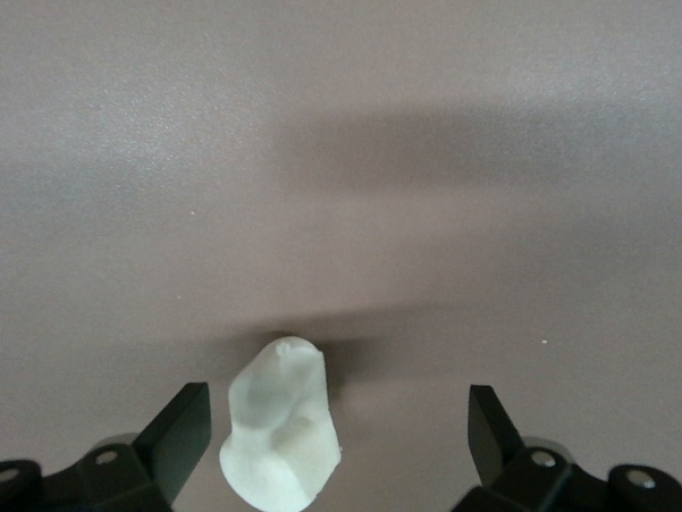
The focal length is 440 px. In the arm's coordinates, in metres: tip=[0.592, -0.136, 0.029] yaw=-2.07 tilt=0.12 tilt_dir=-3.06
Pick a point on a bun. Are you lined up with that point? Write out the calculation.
Bun: at (281, 435)
Where the gripper would land: (338, 368)
Error right in the picture ≈ -0.021 m
Error up in the picture ≈ -0.006 m
Picture right, in the arm's axes = (cos(yaw), sin(yaw)) = (cos(-2.07), sin(-2.07)) = (-0.479, -0.878)
Picture up, in the arm's axes = (-sin(yaw), cos(yaw)) = (0.878, -0.479)
Move = error right × picture right + error up × picture up = -0.021 × (-0.479, -0.878) + (-0.006) × (0.878, -0.479) = (0.005, 0.021) m
Target = tip + move = (0.592, -0.136) + (0.005, 0.021) = (0.597, -0.115) m
Length of the move = √(0.005² + 0.021²) = 0.022 m
Lined up (within 0.02 m)? 0.022 ≥ 0.02, so no
